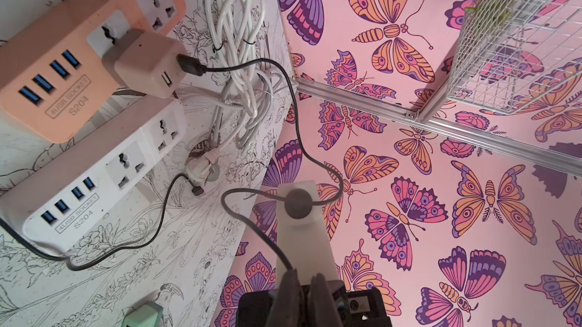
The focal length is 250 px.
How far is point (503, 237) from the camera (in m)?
0.697
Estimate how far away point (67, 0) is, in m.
0.179
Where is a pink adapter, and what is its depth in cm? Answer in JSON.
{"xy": [143, 64], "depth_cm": 18.0}
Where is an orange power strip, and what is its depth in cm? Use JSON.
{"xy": [54, 80], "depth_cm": 16.2}
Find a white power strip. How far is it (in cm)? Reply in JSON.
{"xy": [93, 177], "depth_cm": 20.7}
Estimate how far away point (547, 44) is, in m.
0.442
